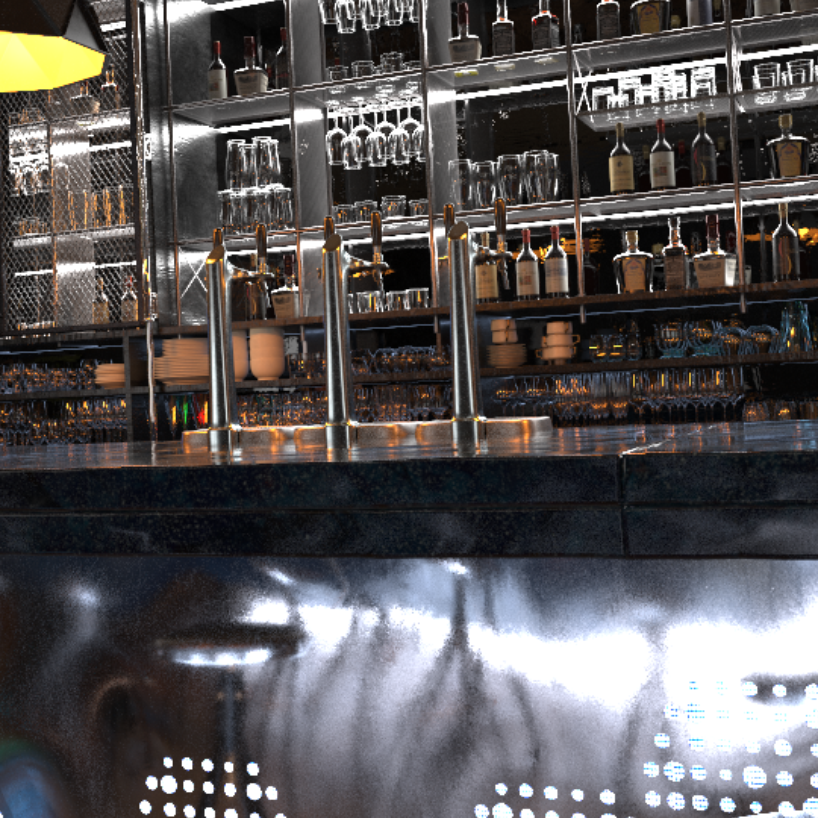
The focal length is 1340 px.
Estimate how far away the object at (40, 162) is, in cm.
602.4
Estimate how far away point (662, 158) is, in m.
4.966
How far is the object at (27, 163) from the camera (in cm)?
606.2
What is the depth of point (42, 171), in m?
6.152
